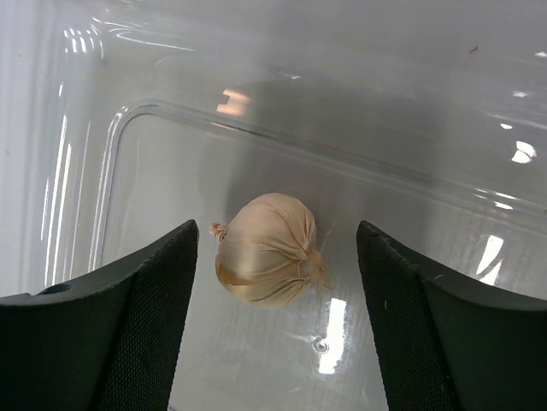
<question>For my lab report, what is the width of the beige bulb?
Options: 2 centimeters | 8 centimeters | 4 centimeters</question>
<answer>4 centimeters</answer>
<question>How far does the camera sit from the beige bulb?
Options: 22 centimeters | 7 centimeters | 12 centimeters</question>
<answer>12 centimeters</answer>
